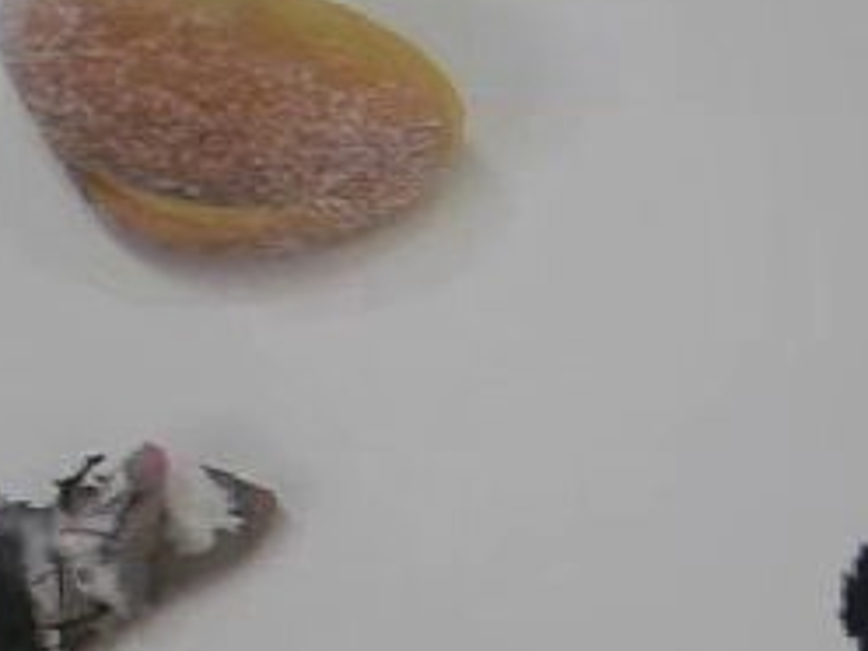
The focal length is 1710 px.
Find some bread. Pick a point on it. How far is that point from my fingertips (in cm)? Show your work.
Where the fingertips would meet: at (442, 578), depth ~ 12.1 cm
Bread: at (229, 110), depth ~ 37.5 cm
Forward = object depth - fingertip depth = 37.5 - 12.1 = 25.4 cm
Right of the fingertips ~ -4.9 cm
Down from the fingertips ~ -4.9 cm
Distance = sqrt(forward**2 + right**2 + down**2) = sqrt(25.4**2 + (-4.9)**2 + (-4.9)**2) = 26.3 cm
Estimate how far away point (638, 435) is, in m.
0.387
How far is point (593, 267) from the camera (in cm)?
41.2
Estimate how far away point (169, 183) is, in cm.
38.8
